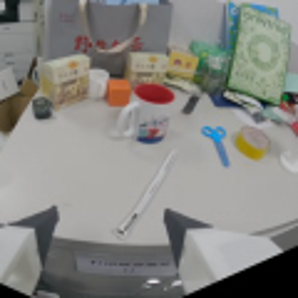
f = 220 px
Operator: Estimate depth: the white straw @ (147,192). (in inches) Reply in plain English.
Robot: From the viewpoint of this photo, the white straw @ (147,192) is 13.4 in away.
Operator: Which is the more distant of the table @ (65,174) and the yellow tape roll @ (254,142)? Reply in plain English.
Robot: Comparing the table @ (65,174) with the yellow tape roll @ (254,142), the object at greater depth is the yellow tape roll.
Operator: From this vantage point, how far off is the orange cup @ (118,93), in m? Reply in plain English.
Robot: From the lens, the orange cup @ (118,93) is about 0.496 m away.
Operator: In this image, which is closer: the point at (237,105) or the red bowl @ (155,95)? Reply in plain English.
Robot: Between the point at (237,105) and the red bowl @ (155,95), the lens is nearest to the red bowl @ (155,95).
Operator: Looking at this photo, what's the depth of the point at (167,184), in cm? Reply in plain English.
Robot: Along the camera's viewing axis, the point at (167,184) is 36.7 cm out.
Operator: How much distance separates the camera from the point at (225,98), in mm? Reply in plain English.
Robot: From the viewpoint of this photo, the point at (225,98) is 638 mm away.
